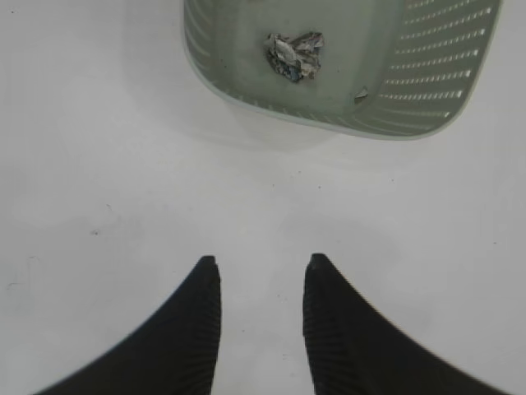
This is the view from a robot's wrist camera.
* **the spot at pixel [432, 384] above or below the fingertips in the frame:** below
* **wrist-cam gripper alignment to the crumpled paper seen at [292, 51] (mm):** 22 to the right, then 44 up
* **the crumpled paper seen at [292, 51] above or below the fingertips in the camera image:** above
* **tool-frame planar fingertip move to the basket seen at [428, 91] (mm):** 100 to the right, then 23 up
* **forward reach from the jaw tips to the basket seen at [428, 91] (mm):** 134
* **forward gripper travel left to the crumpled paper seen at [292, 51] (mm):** 152
